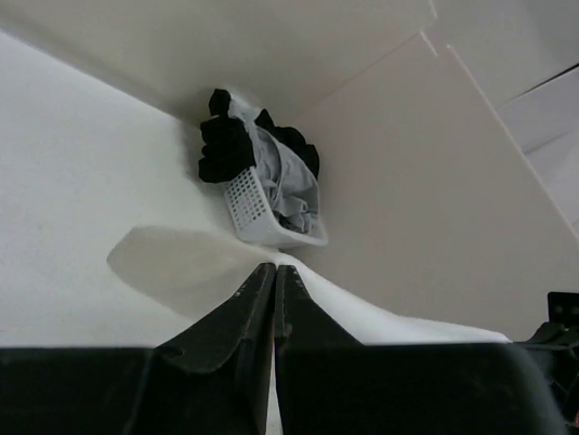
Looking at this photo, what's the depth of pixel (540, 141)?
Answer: ~74 in
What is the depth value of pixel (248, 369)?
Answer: ~3 in
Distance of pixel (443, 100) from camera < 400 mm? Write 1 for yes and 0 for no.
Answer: 0
